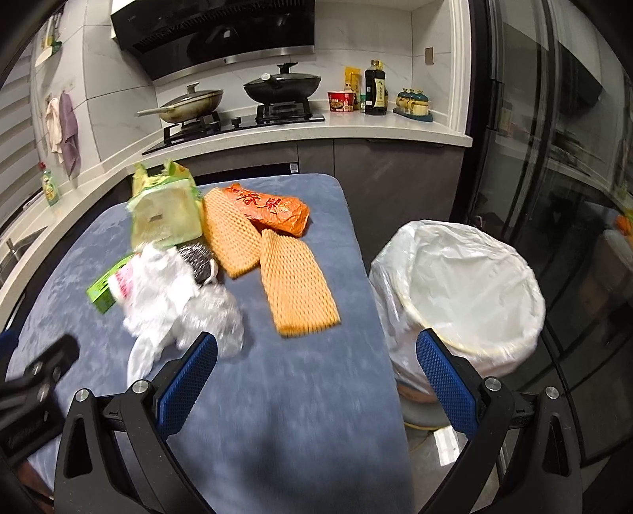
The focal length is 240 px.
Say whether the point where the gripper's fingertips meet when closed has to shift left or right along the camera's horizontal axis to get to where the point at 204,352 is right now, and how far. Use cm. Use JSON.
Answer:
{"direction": "left", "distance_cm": 5.2}

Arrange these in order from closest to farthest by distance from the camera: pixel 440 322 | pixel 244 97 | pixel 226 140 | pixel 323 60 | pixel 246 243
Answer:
pixel 246 243, pixel 440 322, pixel 226 140, pixel 323 60, pixel 244 97

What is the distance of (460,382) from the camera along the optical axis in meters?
0.069

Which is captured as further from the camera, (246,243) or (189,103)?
(189,103)

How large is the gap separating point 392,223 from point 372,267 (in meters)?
0.650

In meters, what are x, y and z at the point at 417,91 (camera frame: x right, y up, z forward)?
(0.459, 0.809, 0.853)

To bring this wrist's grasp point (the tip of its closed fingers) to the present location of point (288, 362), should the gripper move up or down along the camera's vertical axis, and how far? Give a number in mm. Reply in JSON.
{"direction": "down", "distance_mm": 53}

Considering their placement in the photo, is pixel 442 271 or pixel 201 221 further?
pixel 442 271

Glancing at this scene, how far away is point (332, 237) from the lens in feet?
1.156

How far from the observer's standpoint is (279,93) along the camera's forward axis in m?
0.753

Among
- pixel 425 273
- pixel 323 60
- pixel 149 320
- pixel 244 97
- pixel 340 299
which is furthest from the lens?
pixel 244 97

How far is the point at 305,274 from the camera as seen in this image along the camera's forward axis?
279 millimetres

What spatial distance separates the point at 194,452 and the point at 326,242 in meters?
0.300

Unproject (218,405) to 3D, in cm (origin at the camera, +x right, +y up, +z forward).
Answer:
(-8.8, -12.4, 17.9)

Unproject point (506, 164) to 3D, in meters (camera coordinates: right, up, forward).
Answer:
(0.682, 0.368, 0.634)

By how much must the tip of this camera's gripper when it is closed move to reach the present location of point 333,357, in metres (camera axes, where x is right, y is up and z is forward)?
(0.013, -0.049, 0.089)

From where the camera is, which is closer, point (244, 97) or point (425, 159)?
point (425, 159)

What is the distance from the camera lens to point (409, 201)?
0.890 m

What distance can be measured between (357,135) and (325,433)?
78.3 cm

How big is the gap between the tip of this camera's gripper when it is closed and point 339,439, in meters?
0.109

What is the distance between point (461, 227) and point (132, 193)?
1089 millimetres

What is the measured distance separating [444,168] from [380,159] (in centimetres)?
26.8

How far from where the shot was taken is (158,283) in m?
0.198

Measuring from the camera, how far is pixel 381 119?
0.832 meters

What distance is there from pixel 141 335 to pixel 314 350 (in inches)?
6.97

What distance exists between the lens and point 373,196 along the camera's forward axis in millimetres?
873

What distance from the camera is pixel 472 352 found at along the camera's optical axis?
0.212m
